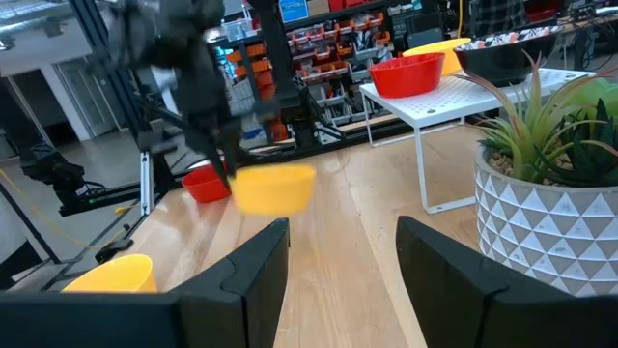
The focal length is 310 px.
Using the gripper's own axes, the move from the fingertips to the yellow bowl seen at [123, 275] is 261 millimetres left, 214 millimetres down and 245 millimetres forward.
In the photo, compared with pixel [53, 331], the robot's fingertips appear higher.
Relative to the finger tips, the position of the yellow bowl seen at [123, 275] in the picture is lower.
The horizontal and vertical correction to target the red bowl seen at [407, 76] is 133 millimetres right and 30 millimetres up.
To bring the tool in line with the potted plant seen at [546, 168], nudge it right.
